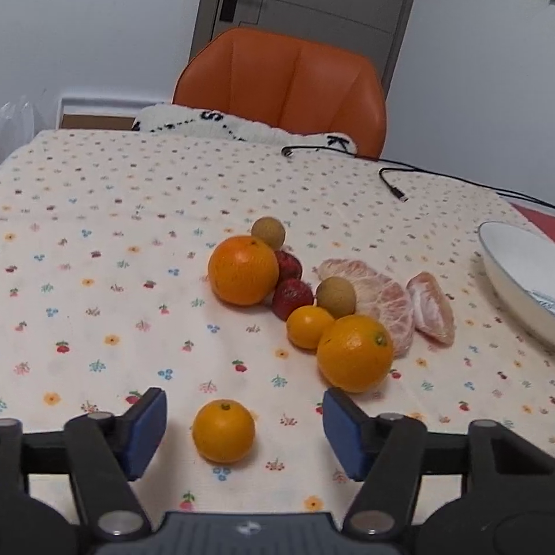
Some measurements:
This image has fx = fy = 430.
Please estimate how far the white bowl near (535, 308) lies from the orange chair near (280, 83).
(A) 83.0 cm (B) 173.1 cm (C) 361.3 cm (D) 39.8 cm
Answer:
A
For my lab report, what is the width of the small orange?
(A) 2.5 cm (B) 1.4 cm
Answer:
A
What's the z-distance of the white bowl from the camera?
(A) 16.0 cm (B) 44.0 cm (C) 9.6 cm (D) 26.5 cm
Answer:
D
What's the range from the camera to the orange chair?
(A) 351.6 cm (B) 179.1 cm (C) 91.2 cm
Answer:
C
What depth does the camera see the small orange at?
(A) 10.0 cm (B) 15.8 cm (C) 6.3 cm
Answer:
B
